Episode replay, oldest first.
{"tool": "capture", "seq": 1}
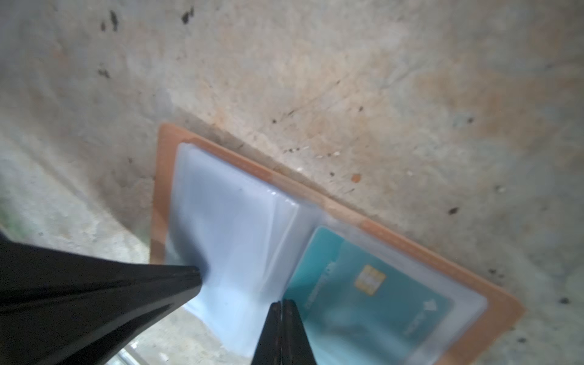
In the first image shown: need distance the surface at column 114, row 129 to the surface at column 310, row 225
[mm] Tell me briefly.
130 mm
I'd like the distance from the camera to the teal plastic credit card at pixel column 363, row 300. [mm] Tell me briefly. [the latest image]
Depth: 88 mm.
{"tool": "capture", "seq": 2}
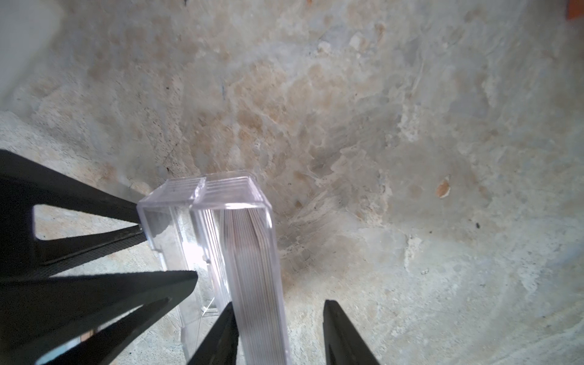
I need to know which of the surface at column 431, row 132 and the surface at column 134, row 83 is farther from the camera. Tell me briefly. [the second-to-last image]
The surface at column 134, row 83 is more distant.
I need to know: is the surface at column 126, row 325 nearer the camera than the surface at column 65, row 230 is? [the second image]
Yes.
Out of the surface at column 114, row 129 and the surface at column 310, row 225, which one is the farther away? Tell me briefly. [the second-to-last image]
Probably the surface at column 114, row 129.
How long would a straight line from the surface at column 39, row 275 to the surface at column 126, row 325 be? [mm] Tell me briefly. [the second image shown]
Roughly 39 mm.
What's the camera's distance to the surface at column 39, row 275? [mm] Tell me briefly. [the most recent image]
Somewhere near 82 mm.
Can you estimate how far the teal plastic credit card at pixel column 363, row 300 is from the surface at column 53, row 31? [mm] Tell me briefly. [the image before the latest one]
The distance is about 220 mm.
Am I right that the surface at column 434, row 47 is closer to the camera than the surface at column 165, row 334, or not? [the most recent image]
Yes.
